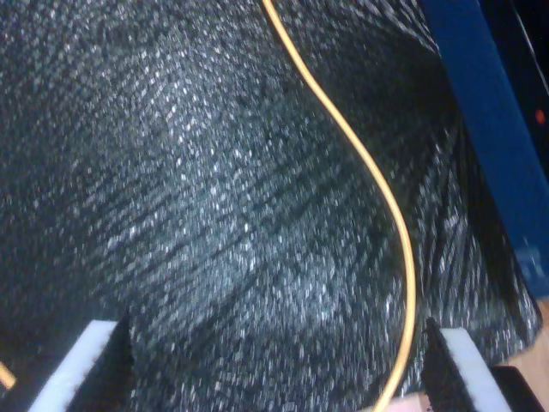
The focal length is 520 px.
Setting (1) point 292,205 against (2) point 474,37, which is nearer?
(1) point 292,205

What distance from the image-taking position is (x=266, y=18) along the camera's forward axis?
1.454 ft

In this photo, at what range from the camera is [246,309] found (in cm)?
38.1

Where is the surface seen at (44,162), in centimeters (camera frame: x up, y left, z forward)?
(3.1, 17.9, 39.8)

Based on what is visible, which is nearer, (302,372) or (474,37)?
(302,372)

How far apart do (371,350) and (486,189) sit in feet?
0.517

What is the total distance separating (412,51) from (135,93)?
233 millimetres

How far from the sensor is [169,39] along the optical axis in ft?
1.418

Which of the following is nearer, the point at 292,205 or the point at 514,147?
the point at 292,205

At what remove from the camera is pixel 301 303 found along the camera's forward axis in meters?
0.385

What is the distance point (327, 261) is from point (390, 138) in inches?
4.46

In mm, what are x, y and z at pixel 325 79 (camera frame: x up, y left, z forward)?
(103, -37, 433)

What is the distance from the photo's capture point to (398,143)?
0.421 m

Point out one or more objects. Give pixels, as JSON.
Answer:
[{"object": "cable", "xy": [377, 172]}]

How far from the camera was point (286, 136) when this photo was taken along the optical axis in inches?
16.39

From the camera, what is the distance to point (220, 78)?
0.427 meters

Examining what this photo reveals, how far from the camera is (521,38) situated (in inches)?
18.20

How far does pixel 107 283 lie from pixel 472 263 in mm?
273
